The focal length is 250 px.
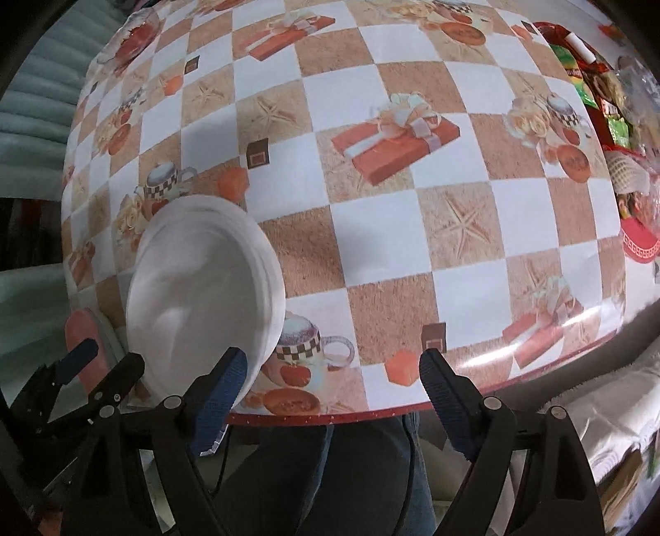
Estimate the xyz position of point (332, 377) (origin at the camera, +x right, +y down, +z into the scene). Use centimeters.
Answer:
(0.1, 7.0, 17.4)

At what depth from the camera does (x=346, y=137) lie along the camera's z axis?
0.500ft

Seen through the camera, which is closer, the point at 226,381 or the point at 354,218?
the point at 226,381

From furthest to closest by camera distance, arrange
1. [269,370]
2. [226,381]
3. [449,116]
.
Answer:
[269,370] > [449,116] > [226,381]

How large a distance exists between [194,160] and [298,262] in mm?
124

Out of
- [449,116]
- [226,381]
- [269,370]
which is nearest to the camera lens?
[226,381]

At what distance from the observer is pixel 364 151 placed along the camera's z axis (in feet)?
0.50

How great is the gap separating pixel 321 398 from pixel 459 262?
139mm

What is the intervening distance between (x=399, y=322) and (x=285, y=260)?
3.41 inches

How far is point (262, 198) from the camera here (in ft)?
0.55

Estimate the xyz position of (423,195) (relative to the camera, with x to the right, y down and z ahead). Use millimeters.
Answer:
(60, -55, 150)

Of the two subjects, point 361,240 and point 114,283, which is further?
point 114,283

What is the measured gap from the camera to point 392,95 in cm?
14.3

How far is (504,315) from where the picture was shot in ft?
0.50

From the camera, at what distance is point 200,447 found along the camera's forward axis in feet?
0.20

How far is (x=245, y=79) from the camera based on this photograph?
155 mm

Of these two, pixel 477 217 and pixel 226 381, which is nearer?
pixel 226 381

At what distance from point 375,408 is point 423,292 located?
95 millimetres

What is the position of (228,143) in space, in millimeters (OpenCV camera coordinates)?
(-79, -106, 164)

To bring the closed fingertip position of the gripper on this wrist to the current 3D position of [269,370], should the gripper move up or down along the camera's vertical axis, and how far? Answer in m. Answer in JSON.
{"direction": "down", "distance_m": 0.033}

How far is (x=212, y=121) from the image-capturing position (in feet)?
0.54

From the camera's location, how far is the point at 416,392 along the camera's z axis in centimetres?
16.8

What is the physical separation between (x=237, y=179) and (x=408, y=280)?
0.14m

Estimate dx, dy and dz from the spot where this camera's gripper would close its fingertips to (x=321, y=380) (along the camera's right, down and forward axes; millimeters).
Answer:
(-7, 36, 47)

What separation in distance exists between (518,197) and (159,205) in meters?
0.29

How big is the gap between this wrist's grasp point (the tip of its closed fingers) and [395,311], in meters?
0.06

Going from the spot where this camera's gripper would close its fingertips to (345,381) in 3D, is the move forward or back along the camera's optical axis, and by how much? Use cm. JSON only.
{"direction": "forward", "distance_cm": 4.4}
